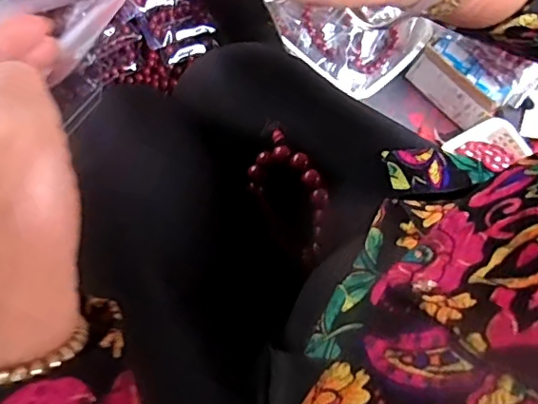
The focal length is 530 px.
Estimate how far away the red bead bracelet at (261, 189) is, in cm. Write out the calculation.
Edge pixels: (256, 155), (317, 260)
True span ~ 9.4 cm
Span in pixels = sqrt((317 - 256)**2 + (260 - 155)**2) = 121 px
Distance = focal length * true span / span in pixels = 530 * 9.4 / 121 = 41.2 cm
